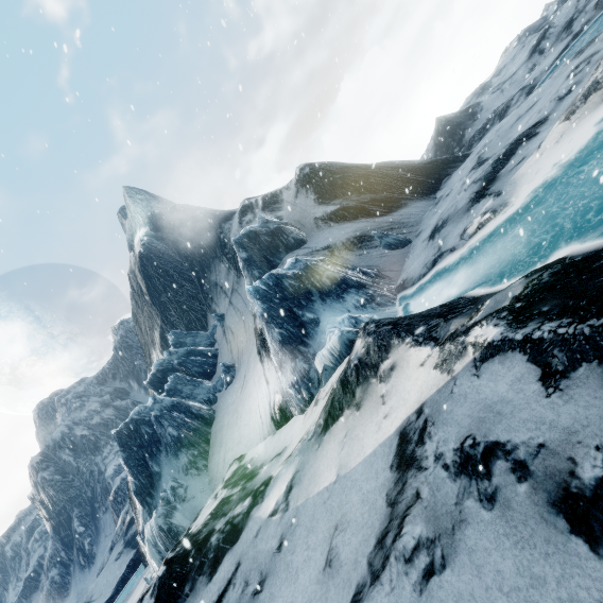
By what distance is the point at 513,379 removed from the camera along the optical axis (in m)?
3.88

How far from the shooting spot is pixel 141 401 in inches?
2559

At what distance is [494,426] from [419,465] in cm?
129

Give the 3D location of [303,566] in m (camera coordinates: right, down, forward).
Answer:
(0.03, 4.81, 5.99)

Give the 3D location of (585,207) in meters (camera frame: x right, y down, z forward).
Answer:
(6.12, -2.01, 7.32)

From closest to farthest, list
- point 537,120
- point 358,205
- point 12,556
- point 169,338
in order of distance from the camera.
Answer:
1. point 537,120
2. point 358,205
3. point 169,338
4. point 12,556

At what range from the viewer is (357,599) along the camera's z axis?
13.3 feet

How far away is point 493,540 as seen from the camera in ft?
9.81

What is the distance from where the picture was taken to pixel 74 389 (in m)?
74.7

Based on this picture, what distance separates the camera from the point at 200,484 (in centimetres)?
1867

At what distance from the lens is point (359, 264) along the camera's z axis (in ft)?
66.1

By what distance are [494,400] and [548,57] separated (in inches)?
1258

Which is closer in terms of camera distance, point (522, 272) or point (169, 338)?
point (522, 272)

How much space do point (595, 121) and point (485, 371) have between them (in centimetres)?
976

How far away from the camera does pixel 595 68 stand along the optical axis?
12.6 m

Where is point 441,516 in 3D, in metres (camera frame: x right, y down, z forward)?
(1.53, 2.36, 3.62)

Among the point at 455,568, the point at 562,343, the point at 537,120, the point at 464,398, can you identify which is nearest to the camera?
the point at 455,568

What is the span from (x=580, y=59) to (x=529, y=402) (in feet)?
64.5

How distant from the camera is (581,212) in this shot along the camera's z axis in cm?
732

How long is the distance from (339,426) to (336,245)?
1565 centimetres

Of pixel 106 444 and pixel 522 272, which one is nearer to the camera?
pixel 522 272

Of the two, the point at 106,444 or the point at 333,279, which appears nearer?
the point at 333,279

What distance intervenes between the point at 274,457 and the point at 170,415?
12.8 m
